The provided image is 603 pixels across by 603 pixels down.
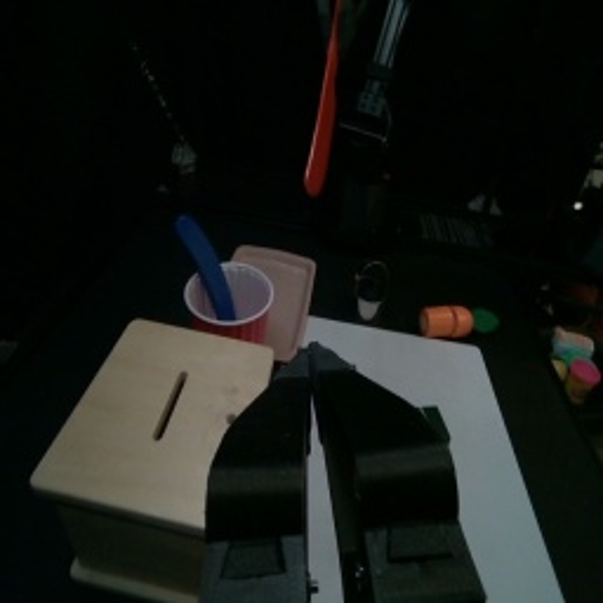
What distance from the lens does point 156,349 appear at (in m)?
0.279

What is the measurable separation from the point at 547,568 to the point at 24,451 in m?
0.474

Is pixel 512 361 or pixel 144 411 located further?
pixel 512 361

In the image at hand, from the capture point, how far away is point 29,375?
38.8 cm

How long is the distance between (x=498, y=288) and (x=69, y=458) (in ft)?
2.076

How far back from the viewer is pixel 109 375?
0.257m

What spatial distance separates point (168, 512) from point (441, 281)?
0.535 metres

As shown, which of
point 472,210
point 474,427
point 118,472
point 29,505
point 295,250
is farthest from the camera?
point 472,210

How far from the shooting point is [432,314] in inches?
20.00

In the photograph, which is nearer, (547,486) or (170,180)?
(547,486)

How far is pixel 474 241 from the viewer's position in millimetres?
747

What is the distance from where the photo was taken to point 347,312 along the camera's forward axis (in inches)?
20.82

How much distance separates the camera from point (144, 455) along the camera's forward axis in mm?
220

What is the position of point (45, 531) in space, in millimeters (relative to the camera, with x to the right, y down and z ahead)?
(-205, 136, 286)

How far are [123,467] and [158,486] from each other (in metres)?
0.025

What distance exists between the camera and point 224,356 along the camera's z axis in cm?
28.2

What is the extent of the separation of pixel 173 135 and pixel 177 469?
65.2 centimetres

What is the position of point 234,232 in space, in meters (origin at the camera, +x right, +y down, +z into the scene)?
(-0.123, -0.095, 0.649)

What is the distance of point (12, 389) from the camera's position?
1.225ft

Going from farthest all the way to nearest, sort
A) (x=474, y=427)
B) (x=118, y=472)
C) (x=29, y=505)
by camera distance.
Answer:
1. (x=474, y=427)
2. (x=29, y=505)
3. (x=118, y=472)

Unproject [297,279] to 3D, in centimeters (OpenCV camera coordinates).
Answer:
(-0.8, -2.7, 56.1)

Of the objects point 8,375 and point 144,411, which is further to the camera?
point 8,375
